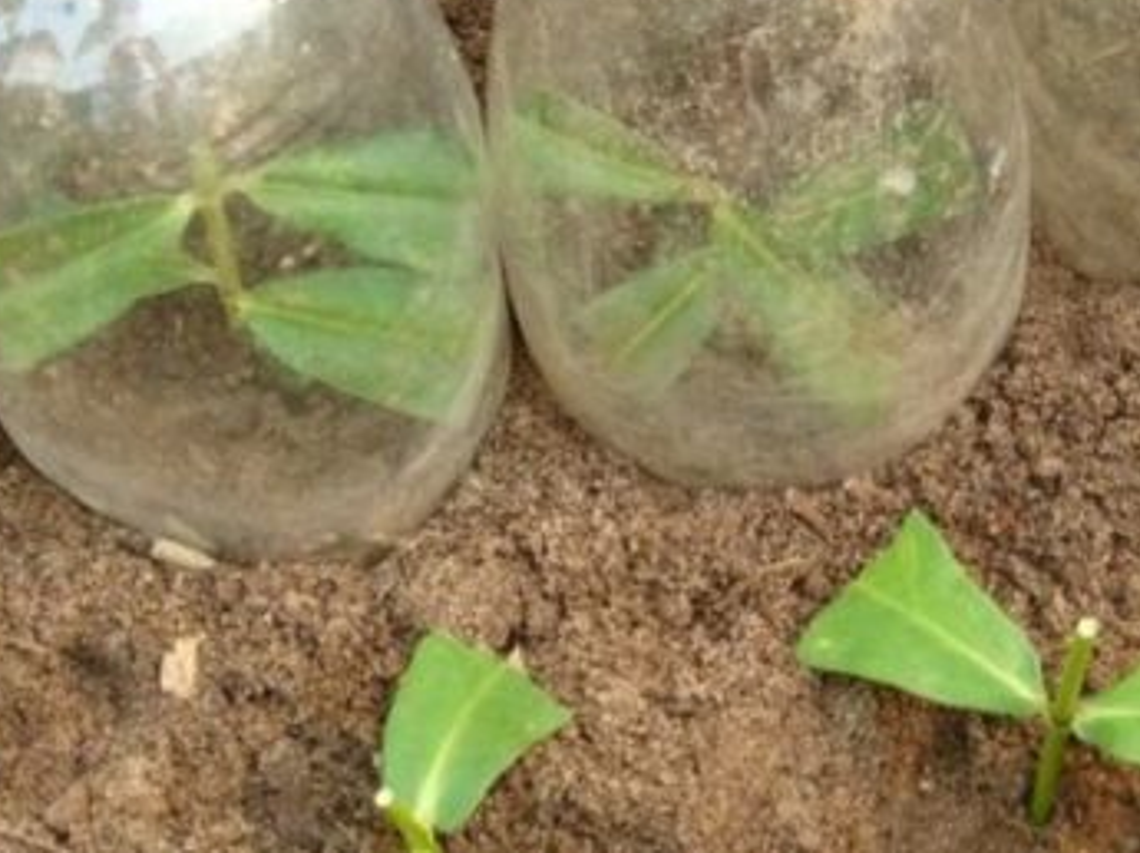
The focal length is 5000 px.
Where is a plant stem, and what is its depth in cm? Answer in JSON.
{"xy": [1062, 722], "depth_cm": 90.4}
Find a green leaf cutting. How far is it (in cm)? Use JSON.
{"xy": [292, 319], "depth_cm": 92.3}
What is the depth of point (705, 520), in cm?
97.0
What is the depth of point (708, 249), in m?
0.932
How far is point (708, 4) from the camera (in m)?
0.906
